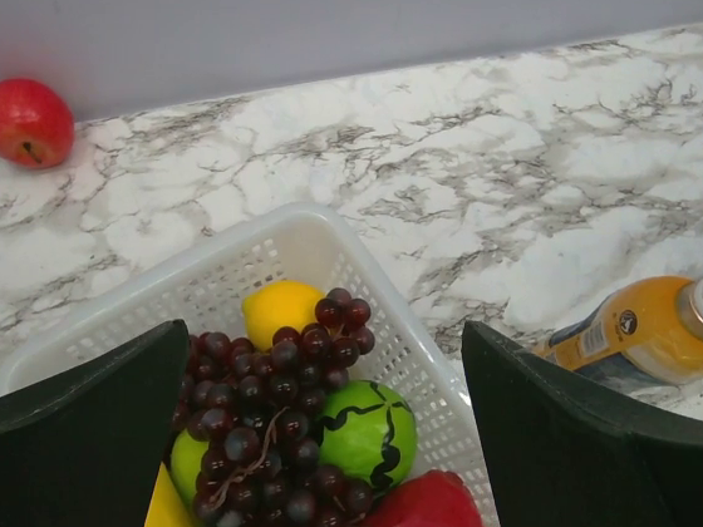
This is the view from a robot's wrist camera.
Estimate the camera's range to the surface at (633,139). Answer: It's roughly 535mm from the lens.
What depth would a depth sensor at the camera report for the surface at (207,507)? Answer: It's roughly 278mm from the lens.
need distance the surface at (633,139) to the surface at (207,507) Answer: Just about 541mm.
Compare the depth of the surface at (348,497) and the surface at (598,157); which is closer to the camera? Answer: The surface at (348,497) is closer to the camera.
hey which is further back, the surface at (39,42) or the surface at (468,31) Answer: That's the surface at (468,31).
